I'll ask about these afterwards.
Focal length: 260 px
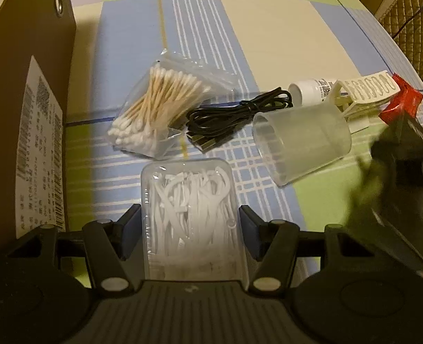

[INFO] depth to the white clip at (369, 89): 0.196 meters.
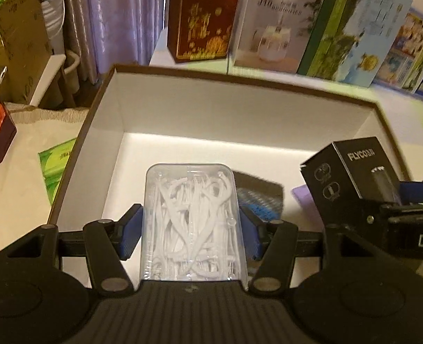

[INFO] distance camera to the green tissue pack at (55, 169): 0.489 meters.
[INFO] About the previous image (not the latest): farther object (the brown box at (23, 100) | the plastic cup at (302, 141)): The plastic cup.
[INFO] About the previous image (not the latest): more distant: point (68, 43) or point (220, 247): Point (68, 43).
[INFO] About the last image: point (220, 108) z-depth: 0.311 meters.
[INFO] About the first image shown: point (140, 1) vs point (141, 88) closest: Point (141, 88).
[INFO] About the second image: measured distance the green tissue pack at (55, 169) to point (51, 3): 0.918 meters.
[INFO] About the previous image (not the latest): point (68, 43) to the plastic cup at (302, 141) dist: 0.221 meters.
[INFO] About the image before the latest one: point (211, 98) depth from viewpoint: 0.199 meters.
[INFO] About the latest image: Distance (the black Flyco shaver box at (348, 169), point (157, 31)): 1.479 meters.
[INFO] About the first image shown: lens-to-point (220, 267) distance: 0.128 meters.
